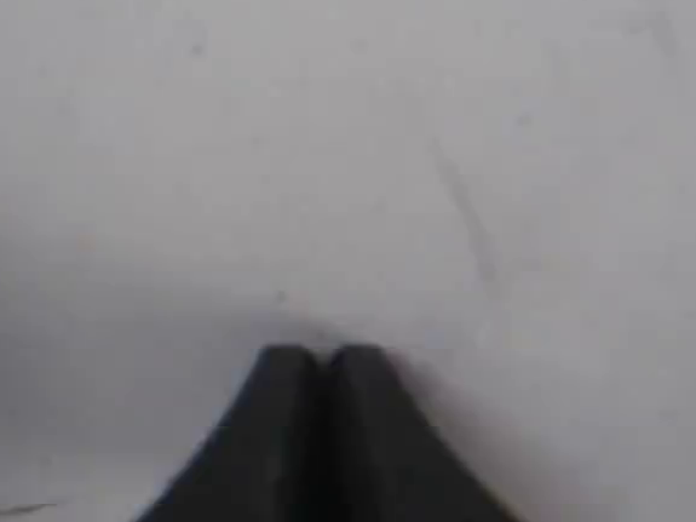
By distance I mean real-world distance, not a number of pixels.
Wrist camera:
straight-line distance the spot at pixel x=162, y=19 to the spot at pixel x=124, y=217 - 0.022 m
true distance the spot at pixel x=553, y=236 to the spot at pixel x=237, y=136 - 0.033 m
depth reading for the spot at pixel x=553, y=236 - 0.105 m
estimated depth of the spot at pixel x=598, y=214 - 0.103 m
the spot at pixel x=19, y=79 depth value - 0.118 m
the spot at pixel x=124, y=217 camera distance - 0.118 m
